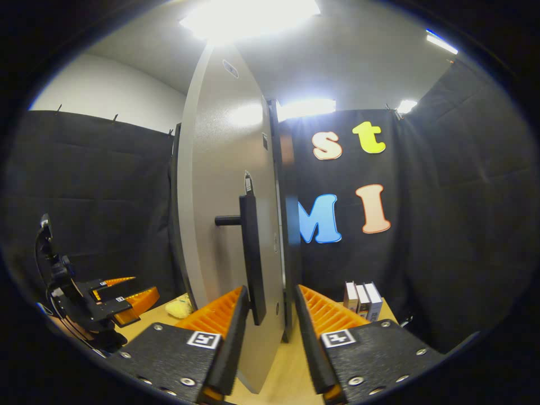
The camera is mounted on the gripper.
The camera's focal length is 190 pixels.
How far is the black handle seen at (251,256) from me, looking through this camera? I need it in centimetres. Estimated at 13.0cm.
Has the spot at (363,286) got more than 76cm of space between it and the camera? no
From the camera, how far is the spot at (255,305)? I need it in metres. Roughly 0.124m.
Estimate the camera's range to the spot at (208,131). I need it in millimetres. 143mm, roughly.
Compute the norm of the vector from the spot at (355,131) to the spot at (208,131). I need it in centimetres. About 109.0cm.
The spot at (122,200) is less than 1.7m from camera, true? yes
